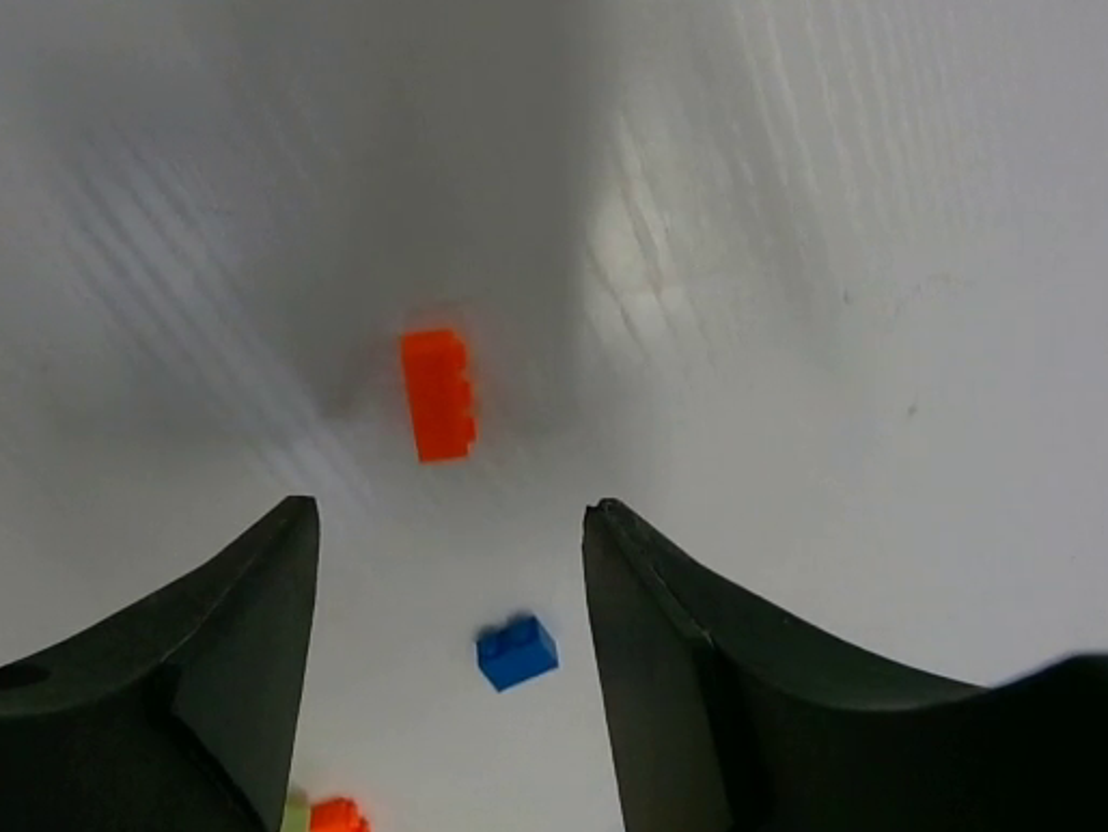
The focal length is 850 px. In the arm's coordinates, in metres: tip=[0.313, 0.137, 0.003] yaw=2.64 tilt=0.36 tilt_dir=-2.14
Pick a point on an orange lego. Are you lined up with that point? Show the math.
Orange lego: at (432, 352)
Spot straight below the gripper: (446, 467)
Offset right in the picture ~ -0.002 m
Offset up in the picture ~ 0.024 m
Picture right, in the arm's axes = (cos(yaw), sin(yaw)) = (cos(2.64), sin(2.64)) = (-0.877, 0.481)
Picture up, in the arm's axes = (-sin(yaw), cos(yaw)) = (-0.481, -0.877)
Move = offset right * picture right + offset up * picture up = -0.002 * (-0.877, 0.481) + 0.024 * (-0.481, -0.877) = (-0.010, -0.022) m
Target = tip + move = (0.313, 0.137) + (-0.010, -0.022) = (0.303, 0.115) m
Distance to move = sqrt((-0.010)**2 + (-0.022)**2) = 0.024 m
Lined up (within 0.02 m)? 0.024 >= 0.02, so no
